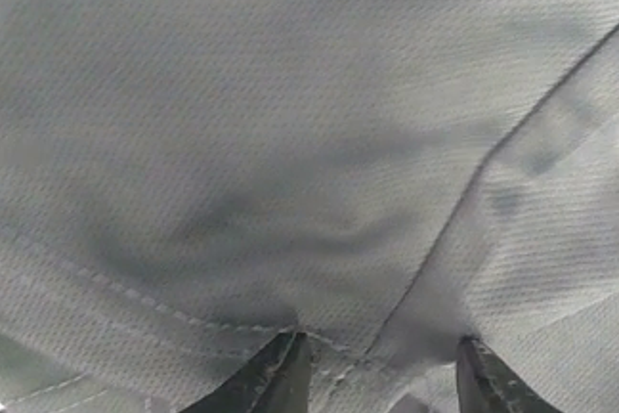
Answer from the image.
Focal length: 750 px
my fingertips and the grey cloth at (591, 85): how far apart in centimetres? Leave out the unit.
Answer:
6.6
